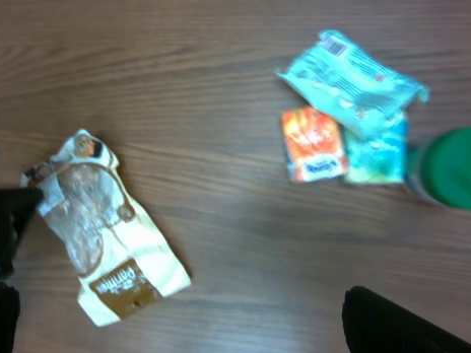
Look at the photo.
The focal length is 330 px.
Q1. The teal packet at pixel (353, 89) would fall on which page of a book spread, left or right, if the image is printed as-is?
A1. right

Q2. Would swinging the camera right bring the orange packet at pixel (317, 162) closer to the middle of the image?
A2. yes

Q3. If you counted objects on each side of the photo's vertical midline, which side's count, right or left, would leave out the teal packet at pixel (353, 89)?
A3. left

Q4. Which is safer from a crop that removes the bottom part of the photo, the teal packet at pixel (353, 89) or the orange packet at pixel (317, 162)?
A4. the teal packet

